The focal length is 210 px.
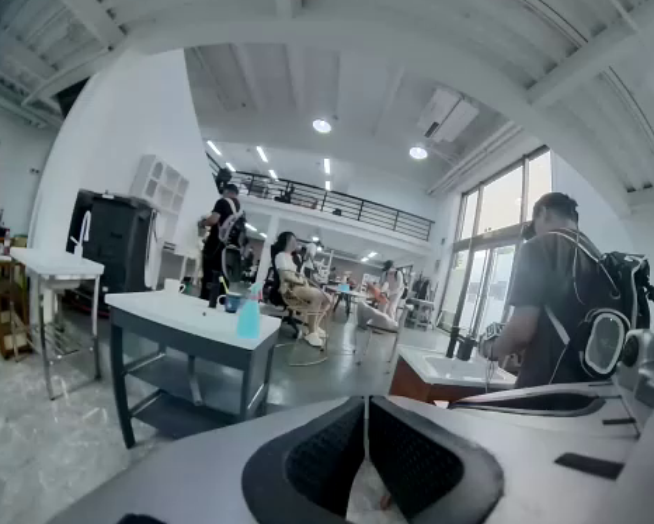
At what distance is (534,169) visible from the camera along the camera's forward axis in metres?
3.014

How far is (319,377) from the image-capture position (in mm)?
1471

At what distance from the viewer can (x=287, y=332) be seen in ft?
8.062

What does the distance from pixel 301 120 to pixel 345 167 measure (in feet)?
6.612

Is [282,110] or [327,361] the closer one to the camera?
[327,361]

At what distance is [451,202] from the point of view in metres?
5.838

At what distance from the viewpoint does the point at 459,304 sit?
4.547 m

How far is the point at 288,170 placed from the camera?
23.303 ft

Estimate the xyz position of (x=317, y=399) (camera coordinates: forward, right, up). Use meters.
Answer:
(1.150, -0.081, -0.841)

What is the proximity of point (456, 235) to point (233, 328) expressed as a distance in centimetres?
642.2

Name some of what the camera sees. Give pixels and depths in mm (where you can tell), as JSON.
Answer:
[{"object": "bottle", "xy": [247, 316], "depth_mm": 708}, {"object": "table", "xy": [162, 309]}]

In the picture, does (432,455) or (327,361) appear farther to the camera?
(327,361)

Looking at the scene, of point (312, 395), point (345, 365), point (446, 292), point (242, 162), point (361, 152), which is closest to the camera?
point (312, 395)

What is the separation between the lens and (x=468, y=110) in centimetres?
359.2

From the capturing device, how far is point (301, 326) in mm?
2496

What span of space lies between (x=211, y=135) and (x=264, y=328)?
7.962 meters

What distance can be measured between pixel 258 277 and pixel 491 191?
6.753 metres

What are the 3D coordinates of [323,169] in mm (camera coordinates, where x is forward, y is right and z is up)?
(6871, -169, 3047)
